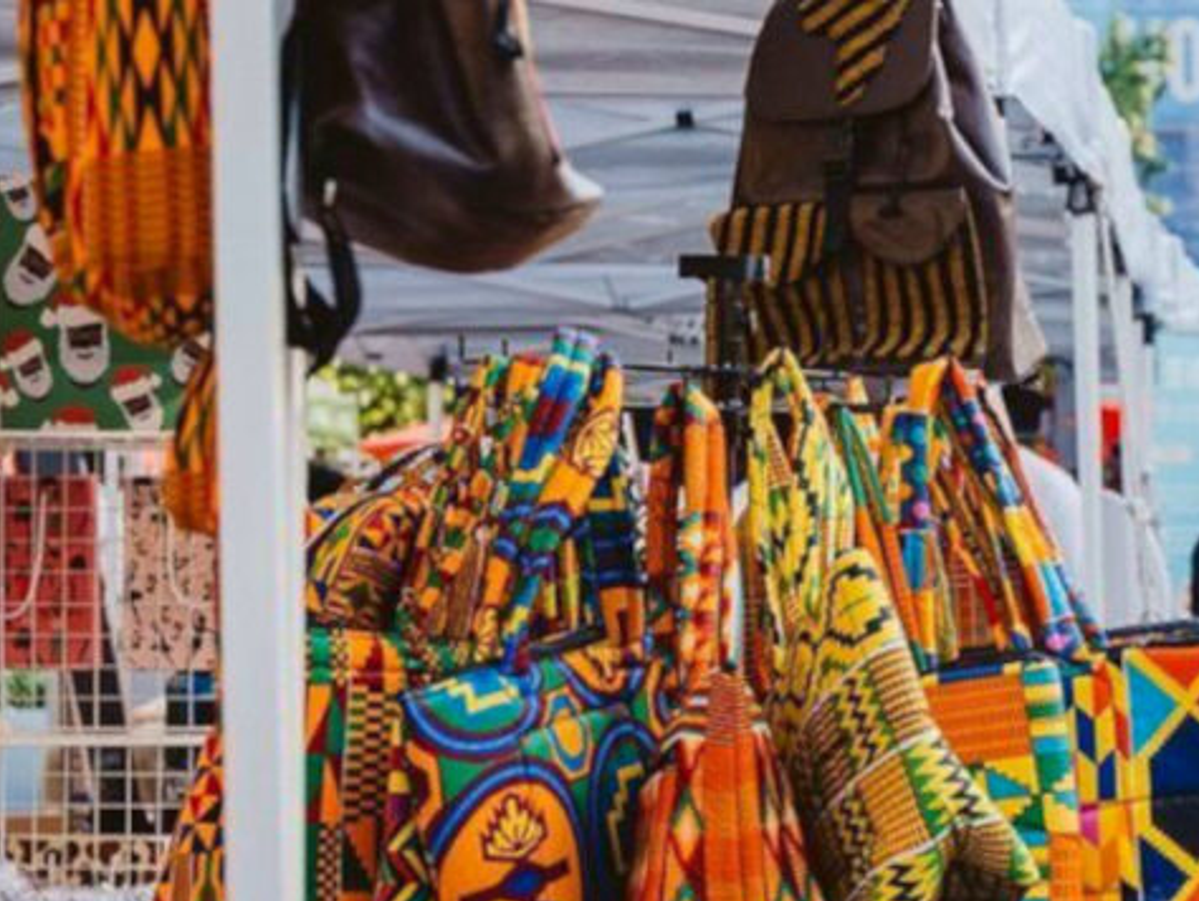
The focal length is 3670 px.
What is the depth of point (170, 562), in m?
6.25
